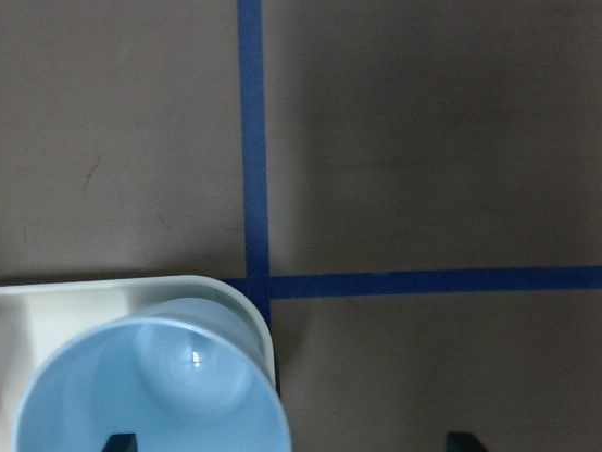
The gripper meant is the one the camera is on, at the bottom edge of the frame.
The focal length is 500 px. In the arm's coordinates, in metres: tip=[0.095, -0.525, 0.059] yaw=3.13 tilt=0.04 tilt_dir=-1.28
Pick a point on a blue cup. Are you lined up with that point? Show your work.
Blue cup: at (173, 374)
Going straight down, the gripper lands at: (296, 443)
Error right in the image ≈ -0.050 m
Error up in the image ≈ 0.005 m
Image right, in the arm's axes = (cos(yaw), sin(yaw)) = (cos(3.13), sin(3.13)) = (-1.000, 0.012)
Image up, in the arm's axes = (-sin(yaw), cos(yaw)) = (-0.012, -1.000)
Move = error right * image right + error up * image up = -0.050 * (-1.000, 0.012) + 0.005 * (-0.012, -1.000) = (0.050, -0.006) m
Goal = tip + move = (0.095, -0.525) + (0.050, -0.006) = (0.145, -0.531) m
Length of the move = sqrt(0.050^2 + (-0.006)^2) = 0.050 m
Lined up (within 0.02 m)? 0.050 >= 0.02, so no
